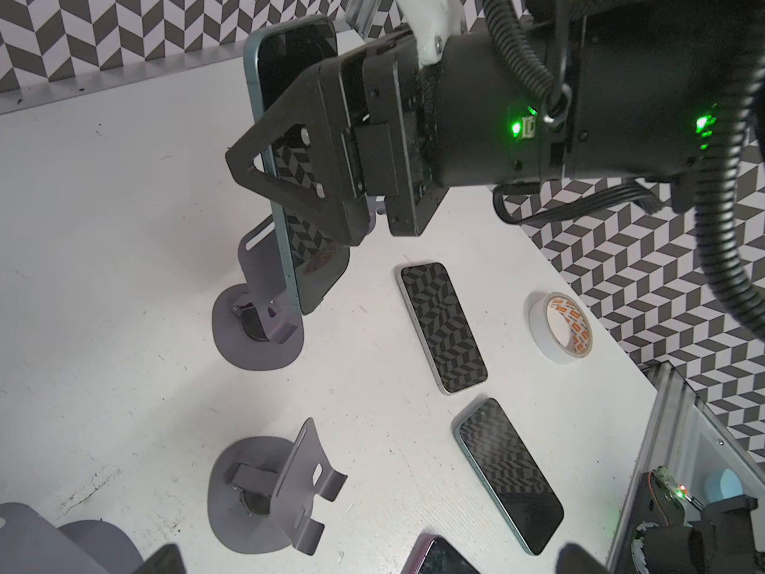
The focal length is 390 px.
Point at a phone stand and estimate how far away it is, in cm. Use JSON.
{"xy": [244, 478], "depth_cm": 29.7}
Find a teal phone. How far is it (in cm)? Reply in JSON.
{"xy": [283, 48], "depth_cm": 18.4}
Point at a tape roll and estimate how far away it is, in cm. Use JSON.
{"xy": [556, 319], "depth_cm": 53.5}
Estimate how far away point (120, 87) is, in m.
0.401
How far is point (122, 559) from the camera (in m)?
0.264
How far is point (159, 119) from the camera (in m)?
0.406
